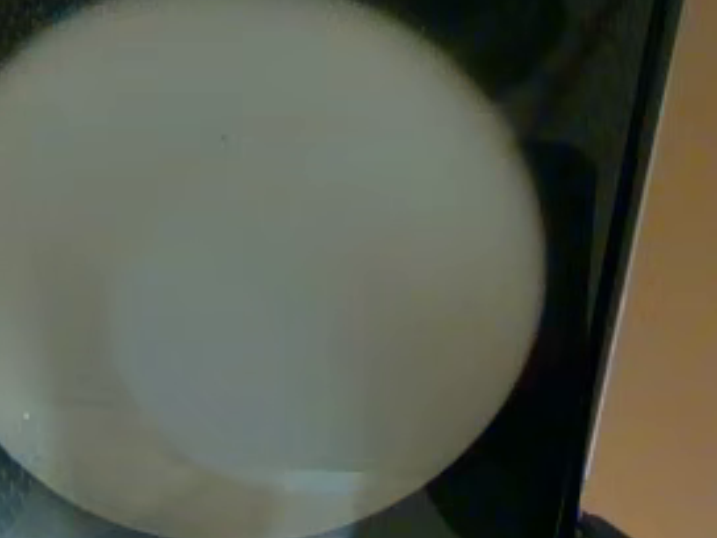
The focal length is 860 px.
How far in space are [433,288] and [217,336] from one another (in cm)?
2.1

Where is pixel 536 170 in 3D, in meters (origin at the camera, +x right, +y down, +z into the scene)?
(0.015, -0.009, 0.078)

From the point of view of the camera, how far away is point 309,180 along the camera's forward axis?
0.249ft

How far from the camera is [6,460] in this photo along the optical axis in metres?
0.08

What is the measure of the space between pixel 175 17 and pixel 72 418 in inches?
1.57

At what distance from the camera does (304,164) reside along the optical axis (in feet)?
0.25

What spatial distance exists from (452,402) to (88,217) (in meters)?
0.04

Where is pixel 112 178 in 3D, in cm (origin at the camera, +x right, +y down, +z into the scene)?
(-2.2, -0.8, 7.4)

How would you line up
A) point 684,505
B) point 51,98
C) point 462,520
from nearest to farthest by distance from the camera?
point 51,98 < point 462,520 < point 684,505

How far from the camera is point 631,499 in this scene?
2.692 feet

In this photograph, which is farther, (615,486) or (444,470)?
(615,486)

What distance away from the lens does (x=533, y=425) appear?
88 millimetres

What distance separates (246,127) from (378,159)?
0.039ft

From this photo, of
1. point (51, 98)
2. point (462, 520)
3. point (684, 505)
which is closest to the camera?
point (51, 98)

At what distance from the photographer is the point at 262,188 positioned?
7.6cm

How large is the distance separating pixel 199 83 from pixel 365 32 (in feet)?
0.05

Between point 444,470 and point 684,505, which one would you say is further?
point 684,505

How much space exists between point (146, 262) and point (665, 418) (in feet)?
2.58

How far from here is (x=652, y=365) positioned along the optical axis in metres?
0.80

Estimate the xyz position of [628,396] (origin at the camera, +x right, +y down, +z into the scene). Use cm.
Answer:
(23.8, 11.4, 80.6)

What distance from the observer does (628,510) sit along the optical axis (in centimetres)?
82.3

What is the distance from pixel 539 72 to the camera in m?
0.07

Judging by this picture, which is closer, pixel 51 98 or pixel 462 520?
pixel 51 98
